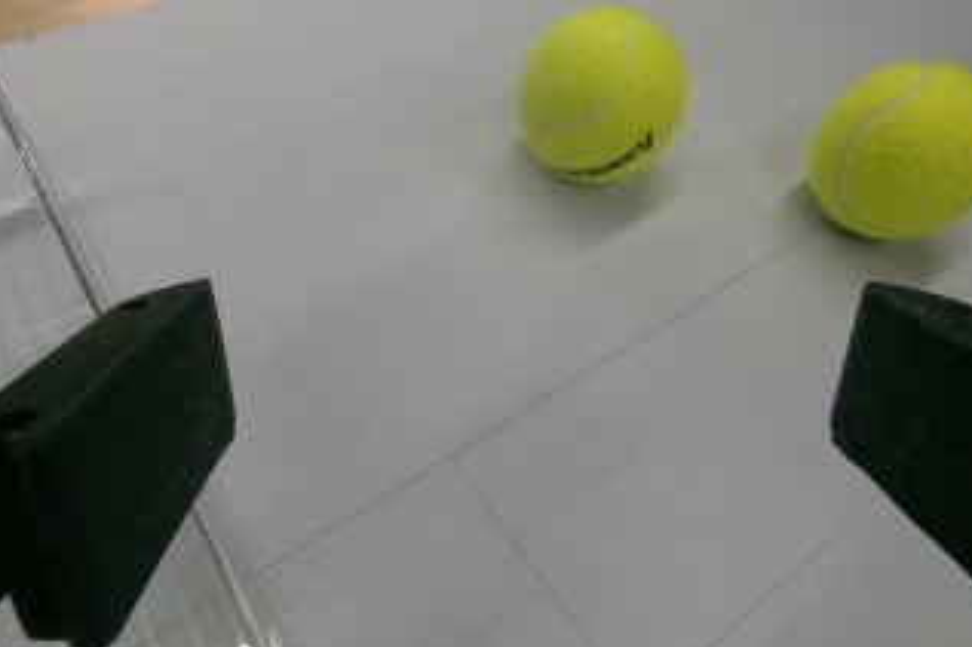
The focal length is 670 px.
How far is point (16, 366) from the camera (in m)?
0.23
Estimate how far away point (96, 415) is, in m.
0.07
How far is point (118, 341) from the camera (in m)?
0.07
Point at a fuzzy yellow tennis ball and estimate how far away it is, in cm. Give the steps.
Location: (912, 133)
Opposite edges: (910, 62), (910, 237)
Apparent size = 237 - 62 = 175 px
Physical size ≈ 6.3 cm
Distance from the camera = focal length · physical size / apparent size = 670 · 6.3 / 175 = 24.1 cm
